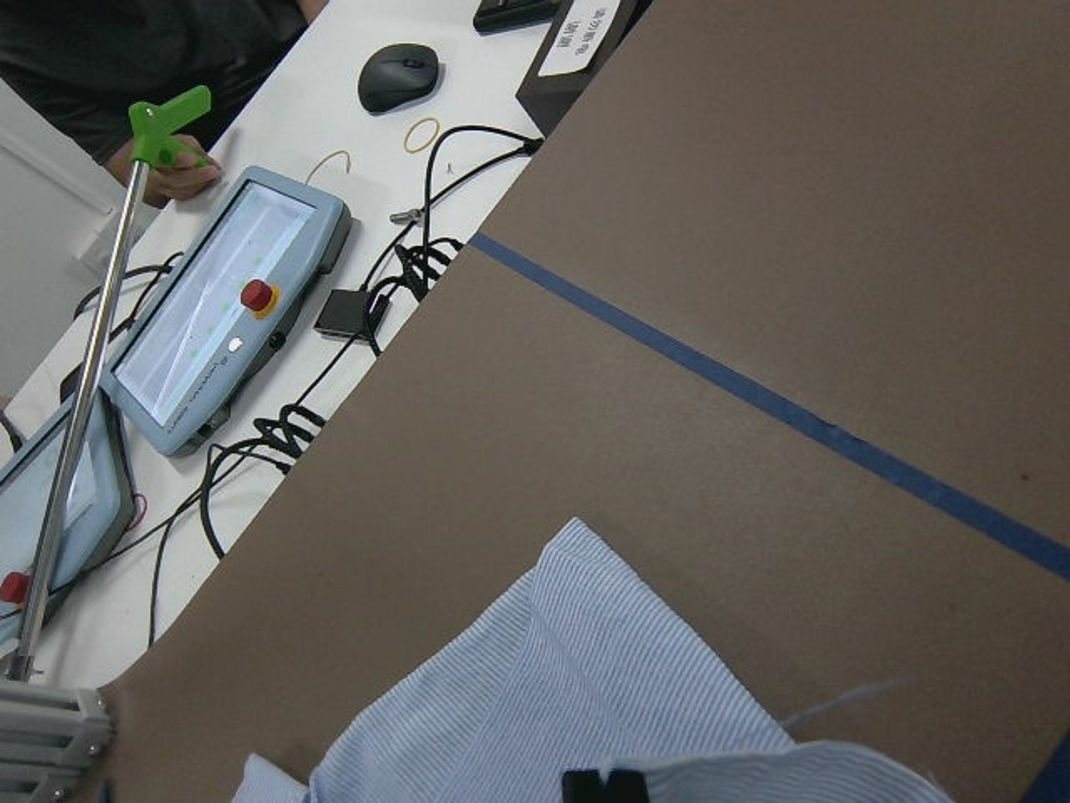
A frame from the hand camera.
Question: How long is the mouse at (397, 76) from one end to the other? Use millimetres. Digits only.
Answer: 98

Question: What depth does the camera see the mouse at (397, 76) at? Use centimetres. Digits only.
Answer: 82.3

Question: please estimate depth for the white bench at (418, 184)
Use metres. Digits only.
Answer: 0.754

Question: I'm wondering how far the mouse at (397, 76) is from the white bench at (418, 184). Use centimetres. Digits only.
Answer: 15.5

